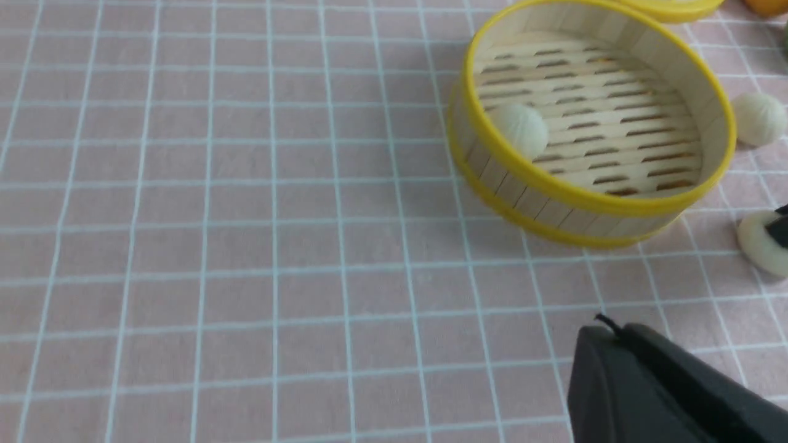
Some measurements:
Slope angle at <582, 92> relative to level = 1 degree
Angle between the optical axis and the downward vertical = 30 degrees
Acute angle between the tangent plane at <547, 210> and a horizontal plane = 87 degrees
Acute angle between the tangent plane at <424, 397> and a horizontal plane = 0 degrees
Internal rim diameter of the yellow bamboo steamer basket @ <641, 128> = 0.203 m
